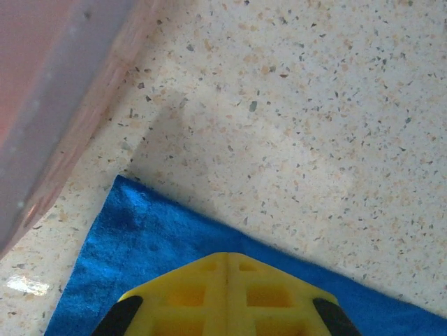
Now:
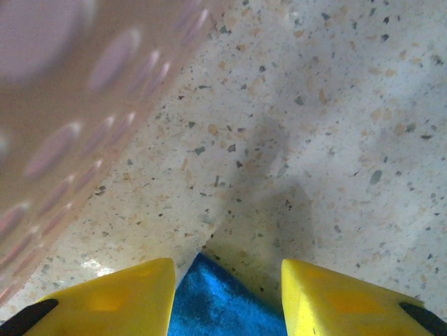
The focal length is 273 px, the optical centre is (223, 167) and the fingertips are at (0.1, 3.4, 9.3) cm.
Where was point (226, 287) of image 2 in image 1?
[145, 195]
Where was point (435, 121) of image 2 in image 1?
[288, 64]
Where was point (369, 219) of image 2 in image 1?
[252, 139]
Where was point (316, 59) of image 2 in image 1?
[199, 16]
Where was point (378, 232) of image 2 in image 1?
[260, 149]
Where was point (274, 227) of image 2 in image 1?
[182, 149]
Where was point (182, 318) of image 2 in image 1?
[111, 229]
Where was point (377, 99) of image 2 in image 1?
[247, 47]
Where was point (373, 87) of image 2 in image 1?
[243, 39]
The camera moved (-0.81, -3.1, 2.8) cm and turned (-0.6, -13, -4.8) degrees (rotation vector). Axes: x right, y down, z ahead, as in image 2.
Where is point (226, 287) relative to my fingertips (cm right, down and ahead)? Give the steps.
In image 1: (145, 195)
Lens distortion: small
Corrected for the turn = (145, 195) rotated by (0.6, 13, 4.8) degrees = (207, 187)
Parallax in y = 187 − 287 = -100 px
Pixels from centre = 187 − 167 = 20 px
Depth = (focal length × move down − pixels from centre × move ahead) / parallax = (273 × (-3.1) − 20 × 2.8) / (-100) = (-846.3 − 56) / (-100) = -902.3 / (-100) = 9.0 cm
Right of the camera = (x − centre x) × depth / focal length = (226 − 223) × 9.0 / 273 = 0.1 cm
Down from the camera = (y − centre y) × depth / focal length = (287 − 167) × 9.0 / 273 = 4.0 cm
Offset = (right, down, depth) − fingertips = (0.1, 4.0, 9.0) − (0.1, 3.4, 9.3) = (0.0, 0.6, -0.3) cm
Between the fingers? yes
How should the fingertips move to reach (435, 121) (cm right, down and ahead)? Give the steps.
In image 1: (288, 64)
Lens distortion: small
Corrected for the turn = (288, 64) rotated by (0.6, 13, 4.8) degrees = (369, 60)
Parallax in x = 369 − 435 = -66 px
Pixels from centre = 369 − 223 = 146 px
Depth = (focal length × move right − pixels from centre × move ahead) / parallax = (273 × (-0.81) − 146 × 2.8) / (-66) = (-221.13 − 408.8) / (-66) = -629.93 / (-66) = 9.5 cm
Right of the camera = (x − centre x) × depth / focal length = (435 − 223) × 9.5 / 273 = 7.4 cm
Down from the camera = (y − centre y) × depth / focal length = (121 − 167) × 9.5 / 273 = -1.6 cm
Offset = (right, down, depth) − fingertips = (7.4, -1.6, 9.5) − (0.1, 3.4, 9.3) = (7.3, -5.0, 0.2) cm
Between the fingers? no
